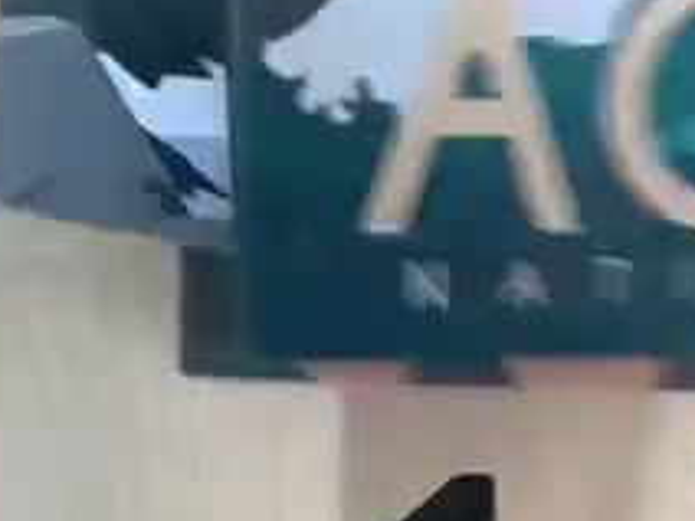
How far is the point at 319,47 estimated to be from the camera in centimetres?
9.9

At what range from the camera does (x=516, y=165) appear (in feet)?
0.33

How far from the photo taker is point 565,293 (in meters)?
0.10

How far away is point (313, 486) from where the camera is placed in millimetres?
139

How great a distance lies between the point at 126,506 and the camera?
13.8 centimetres

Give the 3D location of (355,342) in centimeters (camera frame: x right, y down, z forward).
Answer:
(0.1, 0.8, 10.6)

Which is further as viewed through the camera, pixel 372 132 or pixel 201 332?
pixel 201 332

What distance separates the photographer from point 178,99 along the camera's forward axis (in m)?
0.10

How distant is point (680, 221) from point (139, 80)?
52 mm

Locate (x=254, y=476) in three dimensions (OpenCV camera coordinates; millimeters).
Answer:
(-11, 28, 138)

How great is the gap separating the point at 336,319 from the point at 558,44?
0.03 m

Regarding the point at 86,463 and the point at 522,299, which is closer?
the point at 522,299

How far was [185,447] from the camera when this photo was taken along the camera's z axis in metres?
0.14

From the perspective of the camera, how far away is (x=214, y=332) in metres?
0.13

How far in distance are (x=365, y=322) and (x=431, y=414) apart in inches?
1.41

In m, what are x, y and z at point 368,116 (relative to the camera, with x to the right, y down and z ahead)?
(0.002, -0.013, 0.100)

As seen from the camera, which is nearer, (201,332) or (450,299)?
(450,299)

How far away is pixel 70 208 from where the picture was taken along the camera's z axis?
0.351 feet

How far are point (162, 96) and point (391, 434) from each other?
0.182ft

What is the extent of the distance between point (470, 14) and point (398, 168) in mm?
15
